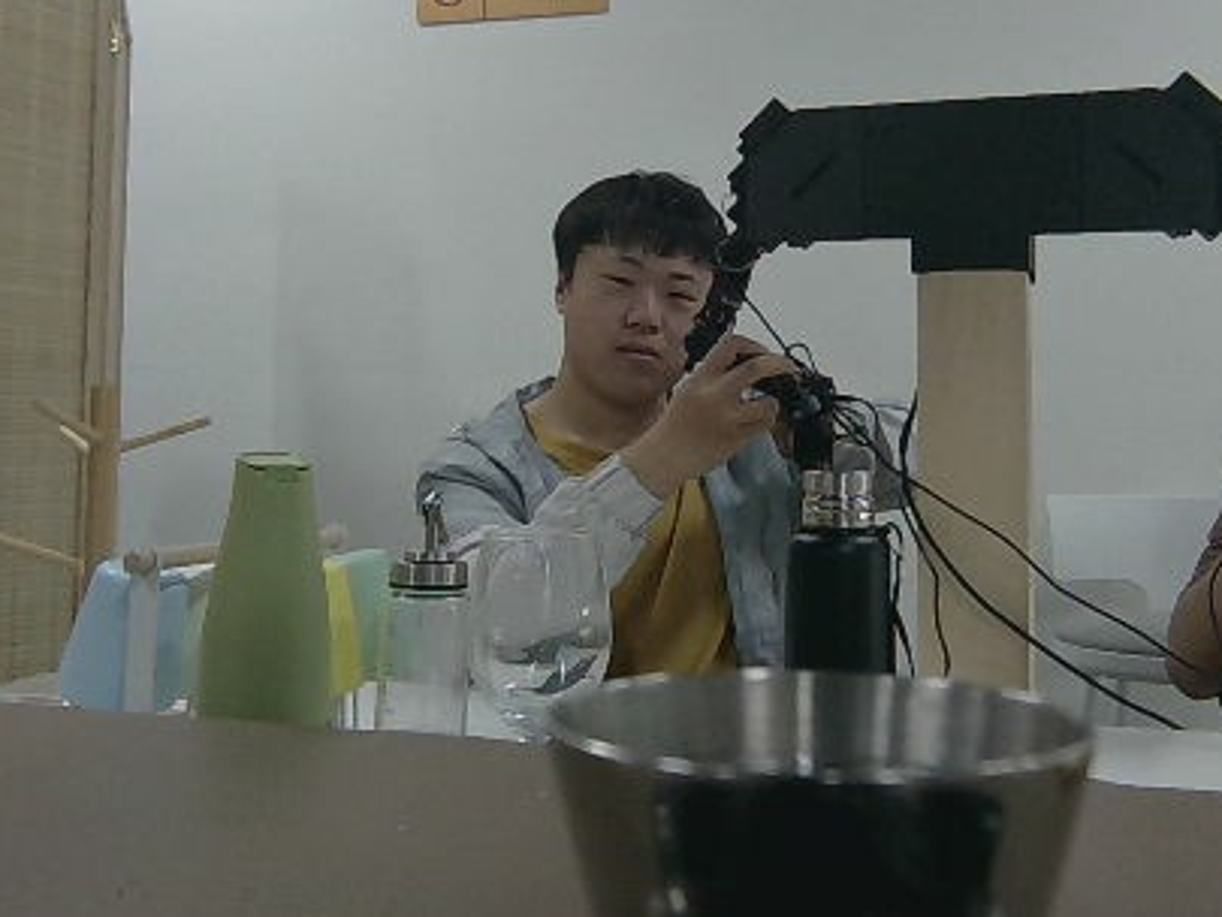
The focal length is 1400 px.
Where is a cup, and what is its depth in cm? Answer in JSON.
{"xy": [819, 849], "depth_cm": 10.2}
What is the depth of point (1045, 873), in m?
0.11
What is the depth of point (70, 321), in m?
1.98
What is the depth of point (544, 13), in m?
2.75
